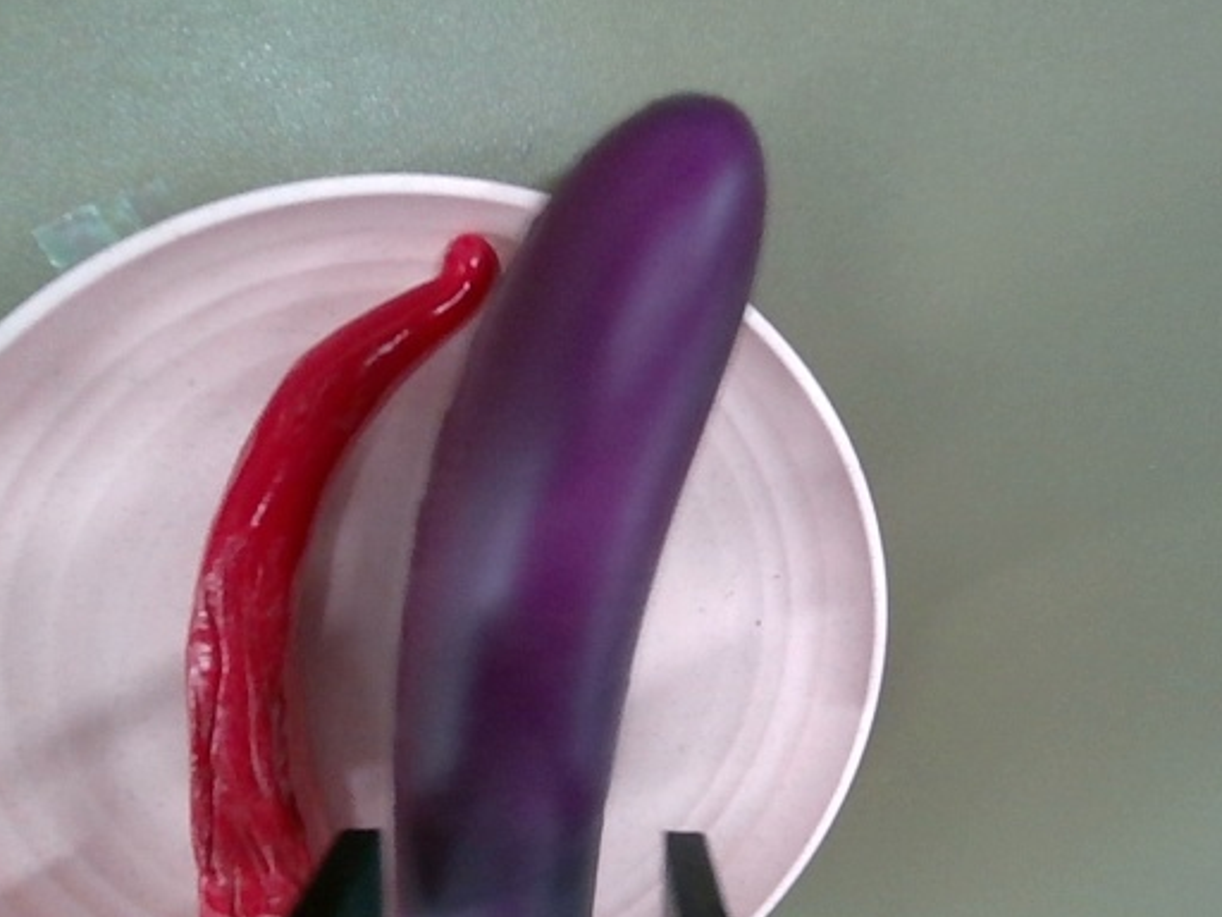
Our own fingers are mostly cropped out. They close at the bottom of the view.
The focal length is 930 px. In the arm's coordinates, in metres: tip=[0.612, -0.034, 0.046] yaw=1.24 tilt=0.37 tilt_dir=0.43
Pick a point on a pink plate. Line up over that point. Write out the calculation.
Pink plate: pixel (13, 586)
Where the gripper would land: (517, 864)
Error right in the image ~ -0.084 m
Error up in the image ~ 0.050 m
Image right, in the arm's axes = (cos(yaw), sin(yaw)) = (cos(1.24), sin(1.24)) = (0.325, 0.946)
Image up, in the arm's axes = (-sin(yaw), cos(yaw)) = (-0.946, 0.325)
Move = error right * image right + error up * image up = -0.084 * (0.325, 0.946) + 0.050 * (-0.946, 0.325) = (-0.075, -0.063) m
Target = tip + move = (0.612, -0.034) + (-0.075, -0.063) = (0.537, -0.097) m
Distance to move = sqrt((-0.075)**2 + (-0.063)**2) = 0.098 m
Lined up already (within 0.02 m)? 0.098 >= 0.02, so no
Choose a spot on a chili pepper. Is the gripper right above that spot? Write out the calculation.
Chili pepper: pixel (251, 841)
Where the gripper would land: (517, 864)
Error right in the image ~ -0.047 m
Error up in the image ~ 0.002 m
Image right, in the arm's axes = (cos(yaw), sin(yaw)) = (cos(1.24), sin(1.24)) = (0.325, 0.946)
Image up, in the arm's axes = (-sin(yaw), cos(yaw)) = (-0.946, 0.325)
Move = error right * image right + error up * image up = -0.047 * (0.325, 0.946) + 0.002 * (-0.946, 0.325) = (-0.017, -0.044) m
Target = tip + move = (0.612, -0.034) + (-0.017, -0.044) = (0.595, -0.078) m
Distance to move = sqrt((-0.017)**2 + (-0.044)**2) = 0.047 m
Lined up (within 0.02 m)? 0.047 >= 0.02, so no
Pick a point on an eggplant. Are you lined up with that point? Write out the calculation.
Eggplant: pixel (607, 330)
Where the gripper would land: (517, 864)
Error right in the image ~ 0.024 m
Error up in the image ~ 0.092 m
Image right, in the arm's axes = (cos(yaw), sin(yaw)) = (cos(1.24), sin(1.24)) = (0.325, 0.946)
Image up, in the arm's axes = (-sin(yaw), cos(yaw)) = (-0.946, 0.325)
Move = error right * image right + error up * image up = 0.024 * (0.325, 0.946) + 0.092 * (-0.946, 0.325) = (-0.079, 0.053) m
Target = tip + move = (0.612, -0.034) + (-0.079, 0.053) = (0.533, 0.019) m
Distance to move = sqrt((-0.079)**2 + 0.053**2) = 0.095 m
Lined up (within 0.02 m)? 0.095 >= 0.02, so no
